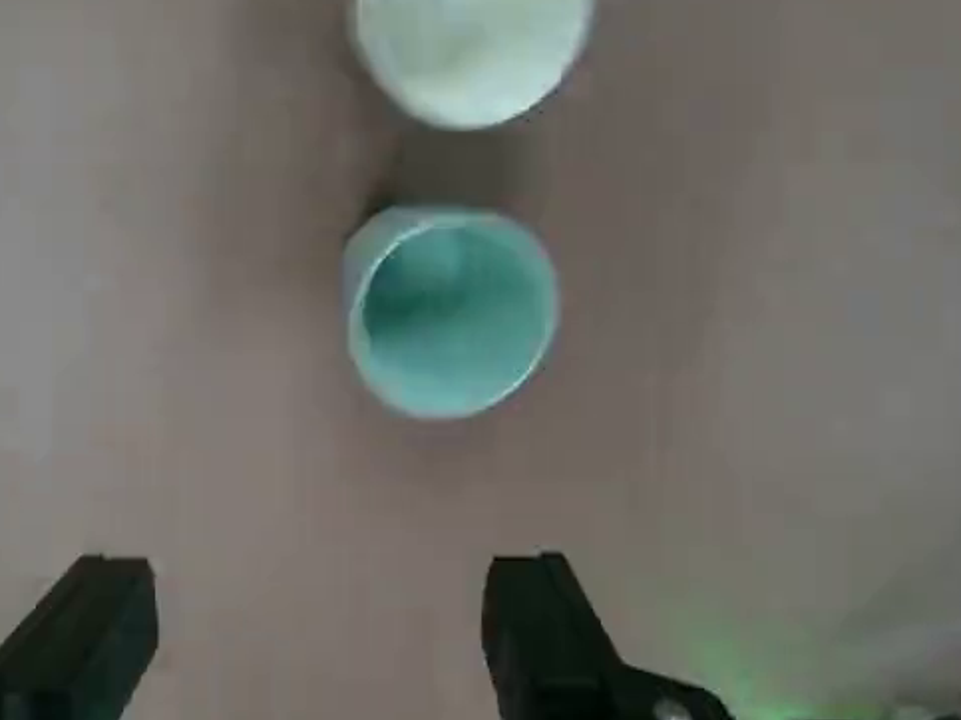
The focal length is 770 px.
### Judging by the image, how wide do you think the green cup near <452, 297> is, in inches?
It's about 3.1 inches across.

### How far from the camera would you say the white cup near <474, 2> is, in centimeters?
The camera is 31.8 centimeters from the white cup near <474, 2>.

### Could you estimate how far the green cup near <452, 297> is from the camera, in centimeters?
Approximately 35.7 centimeters.

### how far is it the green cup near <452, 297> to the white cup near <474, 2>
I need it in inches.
About 5.0 inches.

